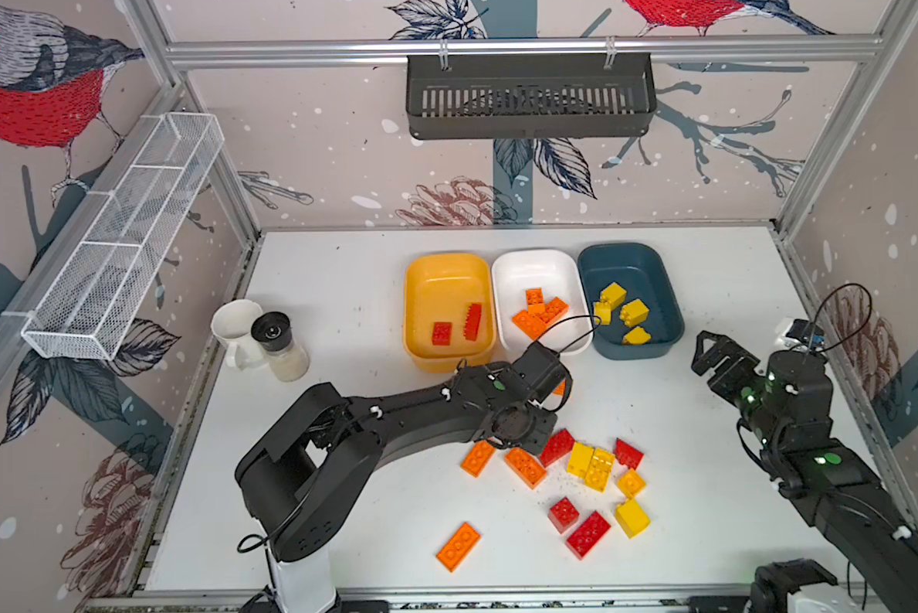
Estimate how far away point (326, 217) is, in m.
1.248
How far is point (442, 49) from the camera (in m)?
0.920
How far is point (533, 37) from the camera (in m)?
0.968
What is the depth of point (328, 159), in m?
1.147
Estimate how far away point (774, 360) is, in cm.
64.0
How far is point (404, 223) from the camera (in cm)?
127.6
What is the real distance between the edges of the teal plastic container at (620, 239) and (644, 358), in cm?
24.3
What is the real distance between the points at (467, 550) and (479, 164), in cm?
71.6
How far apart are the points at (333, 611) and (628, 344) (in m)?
0.618
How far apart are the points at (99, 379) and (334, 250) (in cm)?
49.8
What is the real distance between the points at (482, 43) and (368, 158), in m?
0.337
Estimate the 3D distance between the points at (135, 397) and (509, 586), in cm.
64.5
